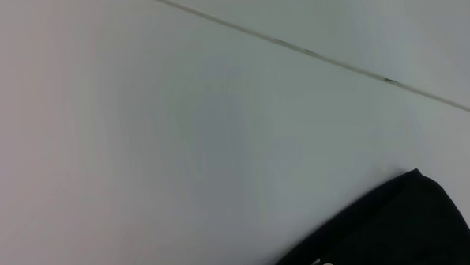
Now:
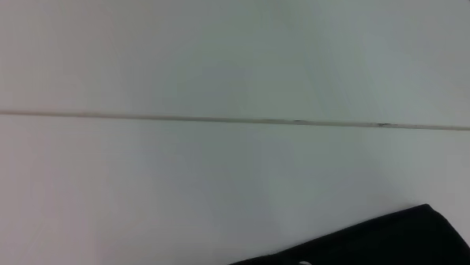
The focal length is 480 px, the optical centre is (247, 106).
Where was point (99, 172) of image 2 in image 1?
[99, 34]
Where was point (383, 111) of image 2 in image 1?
[390, 68]
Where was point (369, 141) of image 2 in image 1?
[374, 91]
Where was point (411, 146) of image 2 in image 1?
[412, 108]
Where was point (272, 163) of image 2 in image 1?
[278, 82]
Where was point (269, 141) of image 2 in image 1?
[278, 61]
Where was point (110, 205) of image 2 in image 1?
[106, 70]
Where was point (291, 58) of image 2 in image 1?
out of view
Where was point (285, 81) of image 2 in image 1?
[301, 10]
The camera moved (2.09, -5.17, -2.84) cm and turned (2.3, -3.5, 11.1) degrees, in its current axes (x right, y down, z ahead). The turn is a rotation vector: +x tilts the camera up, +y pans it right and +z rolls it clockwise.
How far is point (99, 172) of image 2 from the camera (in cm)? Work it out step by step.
Same point in image 1: (99, 34)
Lens distortion: small
With the camera's turn undone = (99, 34) rotated by (-2.3, 3.5, -11.1) degrees = (122, 81)
Shift in y = 81 - 172 = -91 px
Pixels from centre = 81 - 106 = -25 px
Depth = (focal length * move down - pixels from centre * move ahead) / shift = (480 * (-5.17) - (-25) * (-2.84)) / (-91) = (-2481.6 - 71) / (-91) = -2552.6 / (-91) = 28.1 cm
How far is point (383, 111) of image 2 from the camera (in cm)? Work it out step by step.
Same point in image 1: (390, 68)
Lens distortion: small
With the camera's turn undone = (390, 68) rotated by (-2.3, 3.5, -11.1) degrees = (413, 57)
Shift in y = 57 - 111 = -54 px
Pixels from centre = 57 - 106 = -49 px
Depth = (focal length * move down - pixels from centre * move ahead) / shift = (480 * (-5.17) - (-49) * (-2.84)) / (-54) = (-2481.6 - 139.16) / (-54) = -2620.76 / (-54) = 48.5 cm
